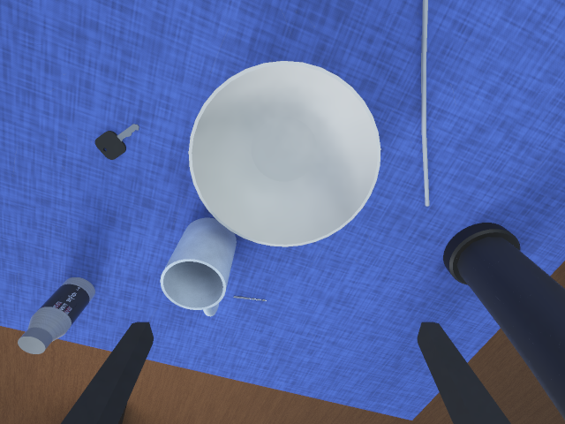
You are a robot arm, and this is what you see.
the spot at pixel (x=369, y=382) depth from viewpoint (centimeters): 54.7
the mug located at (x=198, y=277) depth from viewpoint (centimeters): 39.0
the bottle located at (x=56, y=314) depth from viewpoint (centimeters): 38.1
